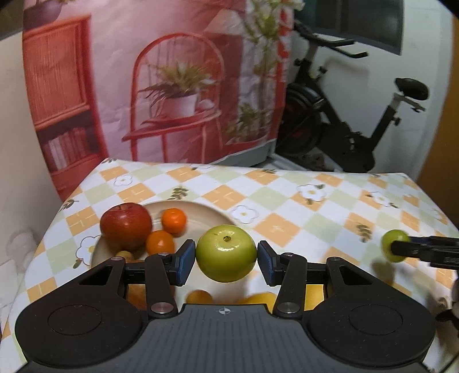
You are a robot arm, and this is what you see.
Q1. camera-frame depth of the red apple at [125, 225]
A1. 0.229 m or so.

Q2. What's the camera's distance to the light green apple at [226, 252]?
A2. It's roughly 0.136 m from the lens.

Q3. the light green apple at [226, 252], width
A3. Around 0.042 m across.

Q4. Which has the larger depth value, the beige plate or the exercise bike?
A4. It would be the exercise bike.

